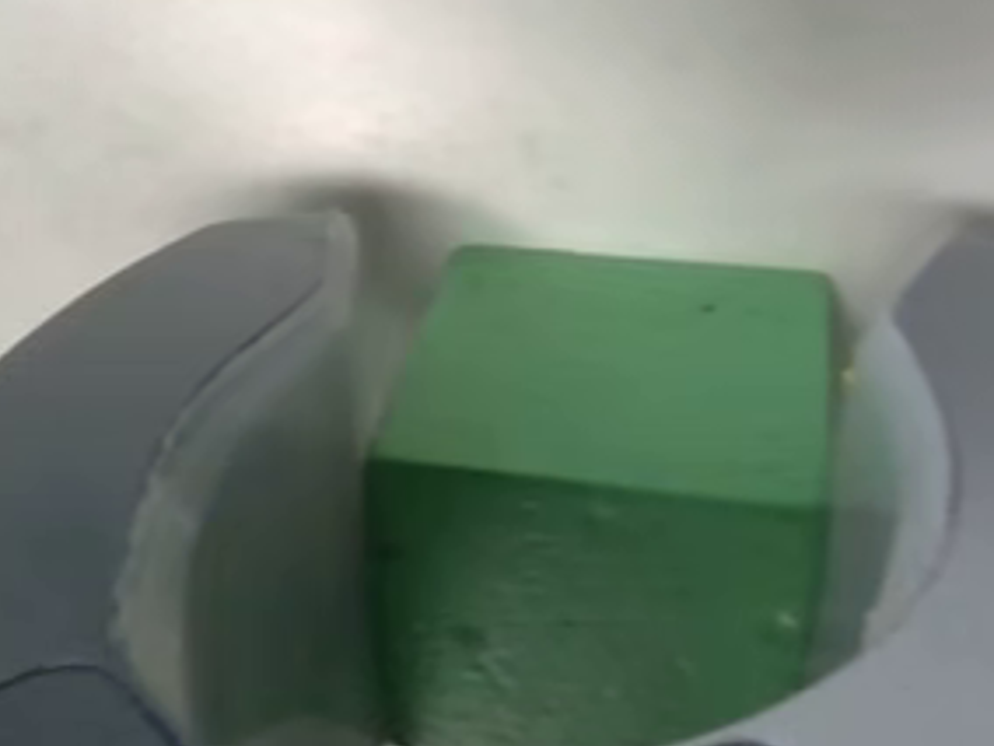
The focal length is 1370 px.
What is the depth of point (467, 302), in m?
0.141
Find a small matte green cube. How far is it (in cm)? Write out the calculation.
Position in the image: (603, 457)
Endpoints: (370, 496), (825, 520)
Apparent size = √((825 − 370)² + (520 − 496)²) = 456 px
Actual size ≈ 3.9 cm
Distance from the camera = focal length × actual size ÷ apparent size = 1370 × 3.9 ÷ 456 = 11.7 cm
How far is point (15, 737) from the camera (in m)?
0.073
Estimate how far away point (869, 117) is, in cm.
13.2
